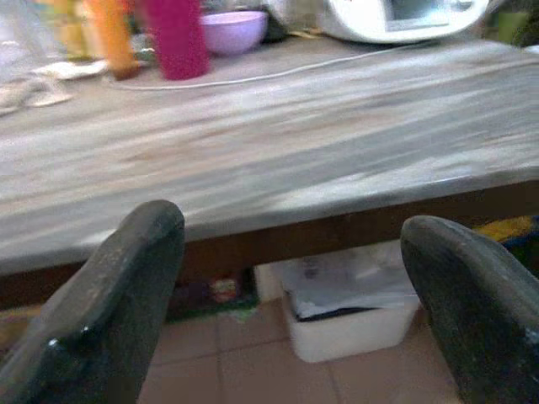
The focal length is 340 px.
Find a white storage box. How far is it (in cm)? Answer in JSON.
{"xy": [376, 328], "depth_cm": 79.7}
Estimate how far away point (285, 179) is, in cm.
26.4
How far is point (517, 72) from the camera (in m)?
0.408
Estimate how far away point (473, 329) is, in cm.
7.0
